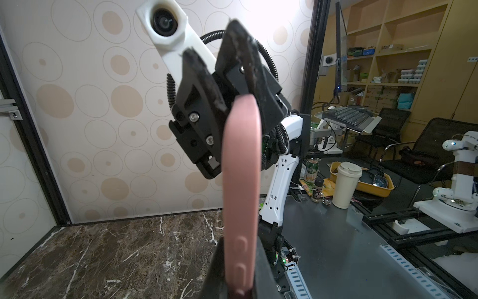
[request] To centre the white cup in the photo, should the camera be panned right or left?
[reply] right
[request] Laying a cloth over one half of the frame, right or left, which half leaves the white cup covered?
[reply] right
